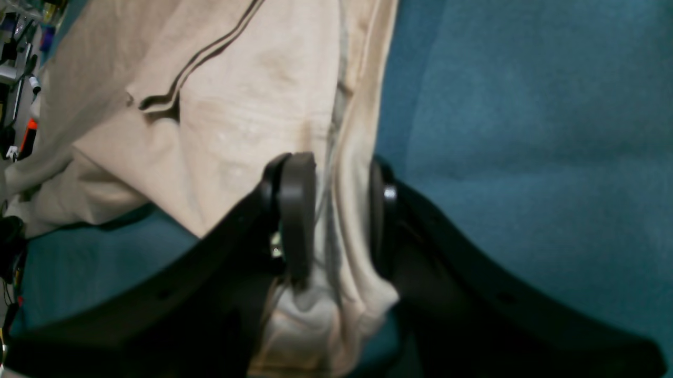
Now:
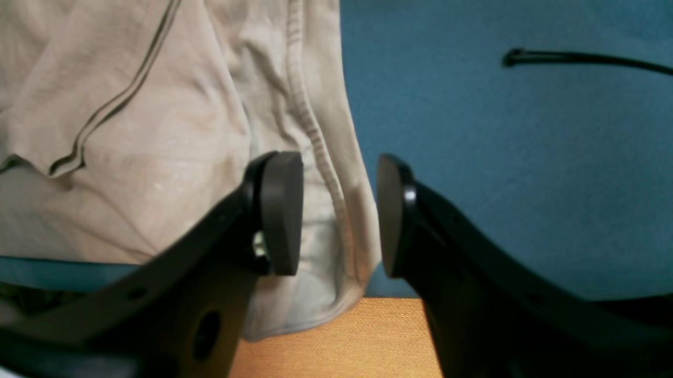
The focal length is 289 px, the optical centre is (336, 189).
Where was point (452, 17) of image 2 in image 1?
out of view
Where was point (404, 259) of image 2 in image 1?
on the gripper
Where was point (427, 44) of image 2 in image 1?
out of view
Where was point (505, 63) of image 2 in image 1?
out of view
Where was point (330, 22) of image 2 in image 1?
out of view
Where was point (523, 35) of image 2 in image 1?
out of view
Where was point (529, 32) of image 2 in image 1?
out of view
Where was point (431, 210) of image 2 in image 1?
on the gripper
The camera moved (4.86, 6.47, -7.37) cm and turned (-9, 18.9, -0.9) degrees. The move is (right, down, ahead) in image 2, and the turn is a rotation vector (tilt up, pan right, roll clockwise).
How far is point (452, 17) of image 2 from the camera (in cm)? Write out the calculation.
In image 1: out of view, so can't triangulate
Depth ≈ 13.1 cm
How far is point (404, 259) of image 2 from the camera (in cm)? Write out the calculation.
In image 1: it moves with the camera, so can't triangulate
Depth ≈ 8.8 cm
